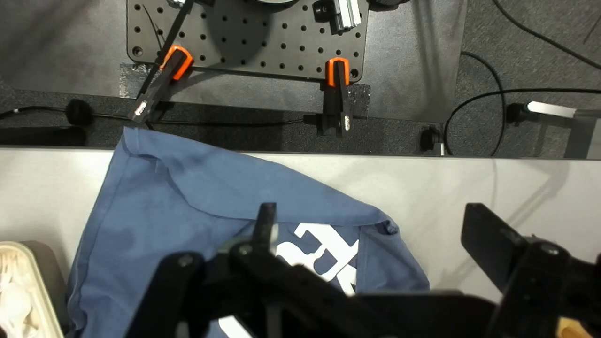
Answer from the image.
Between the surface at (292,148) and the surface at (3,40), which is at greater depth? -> surface at (292,148)
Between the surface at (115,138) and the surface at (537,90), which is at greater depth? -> surface at (537,90)
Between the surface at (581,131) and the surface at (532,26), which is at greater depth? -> surface at (532,26)
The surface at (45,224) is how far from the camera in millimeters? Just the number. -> 454
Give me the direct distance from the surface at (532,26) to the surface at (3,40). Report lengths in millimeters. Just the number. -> 1644
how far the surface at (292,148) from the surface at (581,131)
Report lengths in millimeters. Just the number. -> 997
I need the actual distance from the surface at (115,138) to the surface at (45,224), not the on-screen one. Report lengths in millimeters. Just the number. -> 787
